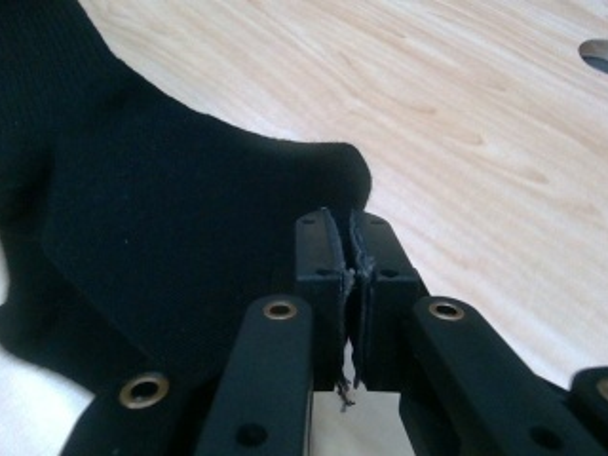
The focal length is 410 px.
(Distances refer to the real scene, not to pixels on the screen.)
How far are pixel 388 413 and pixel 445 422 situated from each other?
0.156m

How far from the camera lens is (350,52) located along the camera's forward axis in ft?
1.154

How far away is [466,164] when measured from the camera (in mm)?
288

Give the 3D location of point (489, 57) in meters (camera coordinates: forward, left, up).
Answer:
(0.351, -0.157, 0.144)

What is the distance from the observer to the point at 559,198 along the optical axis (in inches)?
10.82

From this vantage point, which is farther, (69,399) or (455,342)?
(69,399)

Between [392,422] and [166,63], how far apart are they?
31.4 cm

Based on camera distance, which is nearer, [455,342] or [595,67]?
[455,342]

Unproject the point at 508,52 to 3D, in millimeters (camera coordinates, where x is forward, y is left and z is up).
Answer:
(356, -176, 151)

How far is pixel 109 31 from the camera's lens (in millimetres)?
364

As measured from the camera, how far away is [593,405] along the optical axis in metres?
0.054

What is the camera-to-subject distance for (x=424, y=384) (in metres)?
0.070

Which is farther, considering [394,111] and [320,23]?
[320,23]

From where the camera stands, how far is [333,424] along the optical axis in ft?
0.660

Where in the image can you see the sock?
(160,219)

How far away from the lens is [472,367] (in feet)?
0.193

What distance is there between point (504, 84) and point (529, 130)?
5.1cm

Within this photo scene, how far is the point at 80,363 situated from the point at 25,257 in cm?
7.8
